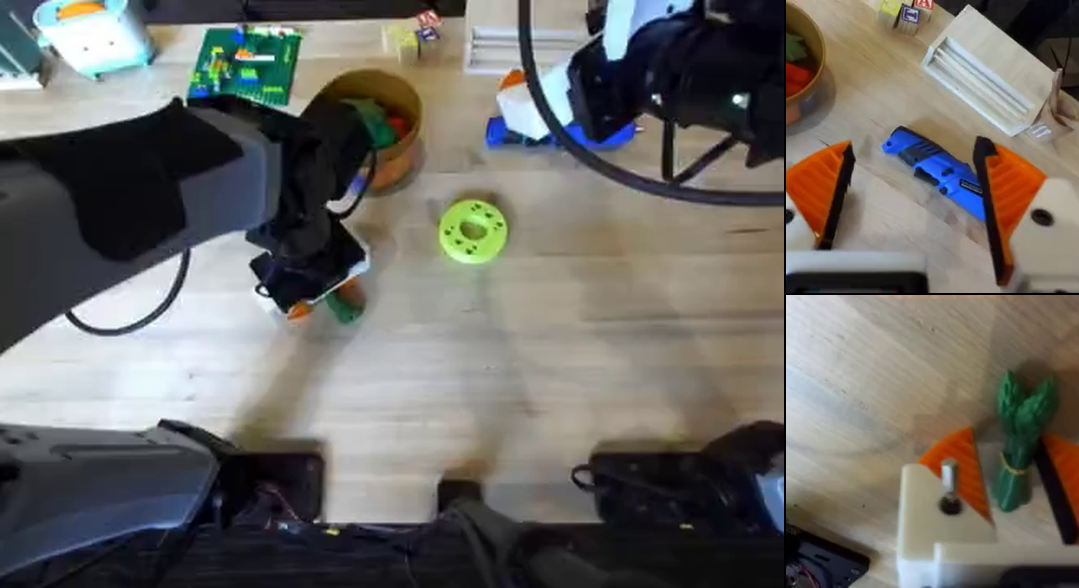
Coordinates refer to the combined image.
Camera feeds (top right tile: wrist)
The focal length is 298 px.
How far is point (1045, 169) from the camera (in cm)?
49.4
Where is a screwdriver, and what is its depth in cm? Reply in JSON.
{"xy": [939, 170], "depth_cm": 40.4}
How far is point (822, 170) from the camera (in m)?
0.15
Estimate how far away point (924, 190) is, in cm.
43.4
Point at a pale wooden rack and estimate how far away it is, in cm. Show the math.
Location: (993, 72)
Edge pixels: (941, 33), (1040, 112)
Size in pixels = sqrt((1040 - 941)^2 + (112 - 33)^2) = 127 px
Real size: about 20.0 cm
Distance from the camera = focal length * real size / size in pixels = 298 * 20.0 / 127 = 46.9 cm
